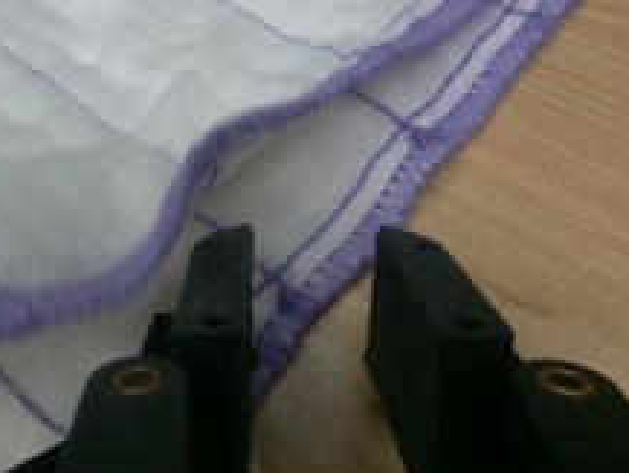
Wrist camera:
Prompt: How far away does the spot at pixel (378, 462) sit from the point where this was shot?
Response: About 4.0 inches.

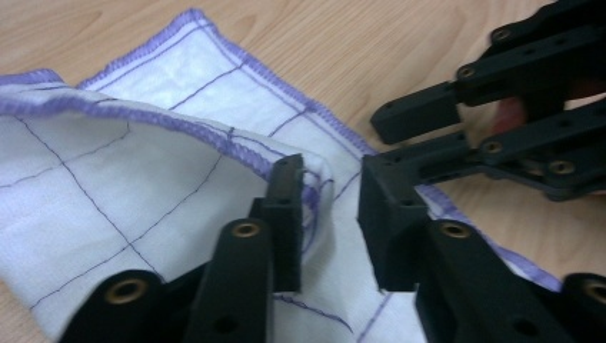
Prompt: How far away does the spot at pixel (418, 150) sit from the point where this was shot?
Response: About 5.3 inches.

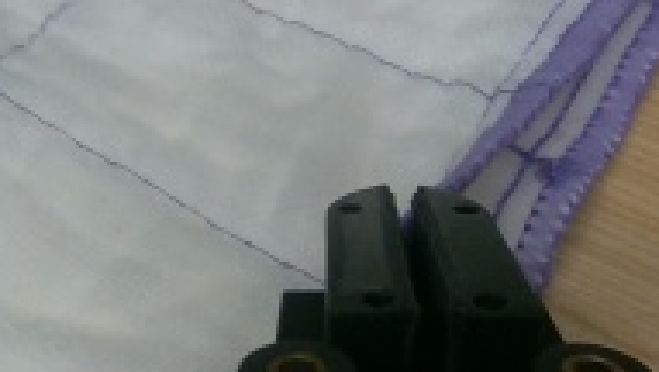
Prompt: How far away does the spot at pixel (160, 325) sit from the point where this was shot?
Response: About 4.8 inches.

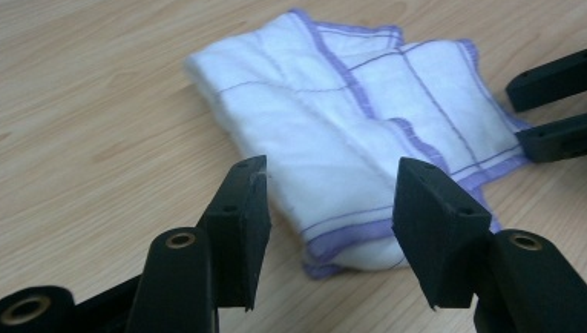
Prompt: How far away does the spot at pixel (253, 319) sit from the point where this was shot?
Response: About 5.6 inches.

